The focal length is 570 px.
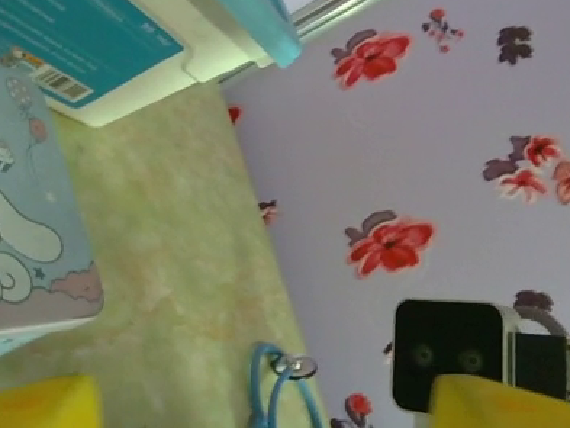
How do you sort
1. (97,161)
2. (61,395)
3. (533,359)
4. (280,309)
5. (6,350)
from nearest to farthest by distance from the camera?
(61,395) < (533,359) < (6,350) < (97,161) < (280,309)

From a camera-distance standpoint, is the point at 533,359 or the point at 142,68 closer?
the point at 533,359

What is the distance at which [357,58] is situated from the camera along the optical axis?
0.837 metres

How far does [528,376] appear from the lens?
0.200 m

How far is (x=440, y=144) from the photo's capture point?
0.767 m

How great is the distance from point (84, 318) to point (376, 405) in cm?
55.2

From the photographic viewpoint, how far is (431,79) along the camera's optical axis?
31.08 inches

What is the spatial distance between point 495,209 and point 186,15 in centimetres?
50.8

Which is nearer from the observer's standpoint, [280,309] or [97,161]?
[97,161]

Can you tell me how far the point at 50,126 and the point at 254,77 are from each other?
2.119ft

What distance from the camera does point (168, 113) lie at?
627mm

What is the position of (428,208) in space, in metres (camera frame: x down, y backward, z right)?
(-0.008, -0.755, 0.187)

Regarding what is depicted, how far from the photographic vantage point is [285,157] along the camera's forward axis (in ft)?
2.787

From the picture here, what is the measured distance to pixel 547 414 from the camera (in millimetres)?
77

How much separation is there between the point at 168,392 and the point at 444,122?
53.0cm

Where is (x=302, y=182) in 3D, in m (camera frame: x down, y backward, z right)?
(-0.047, -0.829, 0.024)

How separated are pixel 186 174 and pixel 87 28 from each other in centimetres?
27.0

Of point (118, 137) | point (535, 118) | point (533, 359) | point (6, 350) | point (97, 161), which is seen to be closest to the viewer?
point (533, 359)

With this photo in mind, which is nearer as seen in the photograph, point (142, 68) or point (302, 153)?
point (142, 68)

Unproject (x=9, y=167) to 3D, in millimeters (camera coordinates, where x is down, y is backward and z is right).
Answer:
(-20, -241, -120)

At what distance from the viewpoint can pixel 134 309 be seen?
414mm

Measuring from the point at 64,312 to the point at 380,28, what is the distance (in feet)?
2.337

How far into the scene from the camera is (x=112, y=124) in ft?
1.639
